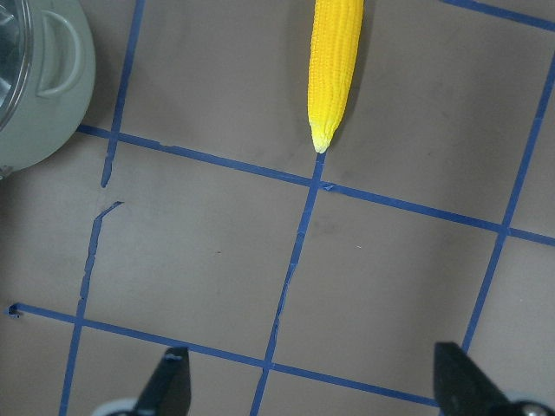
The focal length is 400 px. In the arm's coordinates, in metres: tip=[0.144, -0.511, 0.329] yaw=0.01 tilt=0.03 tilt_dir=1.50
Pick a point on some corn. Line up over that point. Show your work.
Corn: at (338, 17)
Going straight down, the gripper lands at: (291, 238)
Gap right in the image ≈ 0.052 m
Gap up in the image ≈ 0.235 m
Image right, in the arm's axes = (cos(yaw), sin(yaw)) = (cos(0.01), sin(0.01)) = (1.000, 0.010)
Image up, in the arm's axes = (-sin(yaw), cos(yaw)) = (-0.010, 1.000)
Move = gap right · image right + gap up · image up = 0.052 · (1.000, 0.010) + 0.235 · (-0.010, 1.000) = (0.050, 0.236) m
New position = tip + move = (0.144, -0.511) + (0.050, 0.236) = (0.194, -0.275) m
Length of the move = √(0.050² + 0.236²) = 0.241 m
Lined up before moving (within 0.02 m)? 0.241 ≥ 0.02, so no
